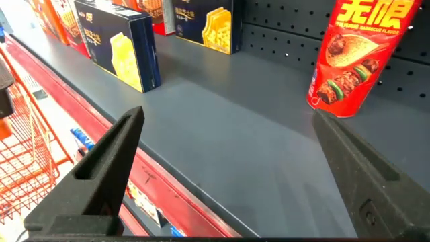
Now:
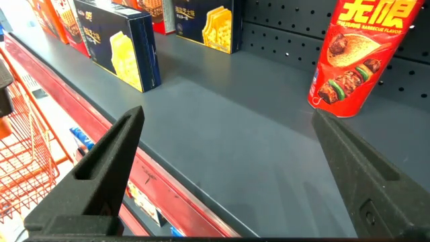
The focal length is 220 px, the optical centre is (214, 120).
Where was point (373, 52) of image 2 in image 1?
[371, 52]
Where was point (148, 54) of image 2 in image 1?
[148, 54]
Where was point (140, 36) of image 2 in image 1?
[140, 37]
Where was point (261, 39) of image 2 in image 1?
[261, 40]
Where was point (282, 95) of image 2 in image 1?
[281, 95]
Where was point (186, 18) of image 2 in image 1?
[186, 19]
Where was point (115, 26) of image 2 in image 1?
[115, 27]
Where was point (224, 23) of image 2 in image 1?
[224, 24]
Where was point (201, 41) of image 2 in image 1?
[201, 42]
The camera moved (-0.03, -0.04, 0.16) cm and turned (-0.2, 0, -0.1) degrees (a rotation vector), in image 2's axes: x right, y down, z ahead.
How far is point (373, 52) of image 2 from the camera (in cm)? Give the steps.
In image 1: (371, 52)
Lens distortion: small
Corrected for the turn = (371, 52) rotated by (0.2, 0, 0.1) degrees = (371, 51)
Disparity in x = 371 − 373 = -2 px, too small to triangulate
Estimated depth ≈ 25.1 cm
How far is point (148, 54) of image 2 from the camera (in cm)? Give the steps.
In image 1: (148, 54)
Lens distortion: small
Corrected for the turn = (148, 54) rotated by (0.2, 0, 0.1) degrees = (148, 53)
Disparity in y = 53 − 54 = -1 px, too small to triangulate
Estimated depth ≈ 33.7 cm
